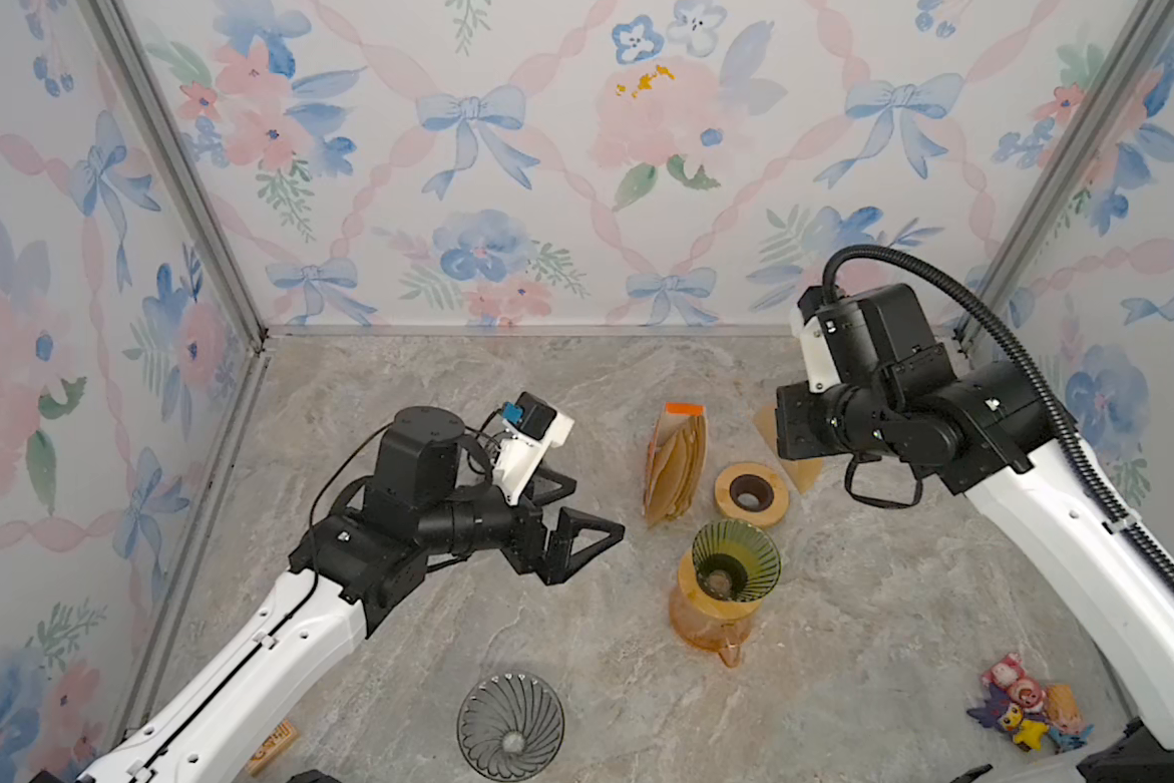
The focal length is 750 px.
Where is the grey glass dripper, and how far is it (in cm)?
(507, 718), 81.8 cm
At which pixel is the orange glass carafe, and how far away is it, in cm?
(728, 635), 91.9 cm
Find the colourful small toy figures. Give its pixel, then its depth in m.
(1016, 703), 0.838 m
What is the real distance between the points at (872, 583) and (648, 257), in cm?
58.2
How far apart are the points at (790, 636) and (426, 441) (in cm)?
57.3
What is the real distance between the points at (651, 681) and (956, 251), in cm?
82.3
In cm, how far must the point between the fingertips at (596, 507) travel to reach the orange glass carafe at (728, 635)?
31.5
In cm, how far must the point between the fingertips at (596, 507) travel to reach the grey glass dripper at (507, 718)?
27.6
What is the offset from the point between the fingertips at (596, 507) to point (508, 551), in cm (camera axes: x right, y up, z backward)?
-8.0, -3.2, 5.8
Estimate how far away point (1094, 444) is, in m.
0.997
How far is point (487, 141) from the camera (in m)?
1.034
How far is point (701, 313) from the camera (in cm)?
127.3
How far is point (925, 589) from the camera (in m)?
0.958
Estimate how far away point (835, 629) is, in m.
0.922
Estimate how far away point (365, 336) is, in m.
1.248
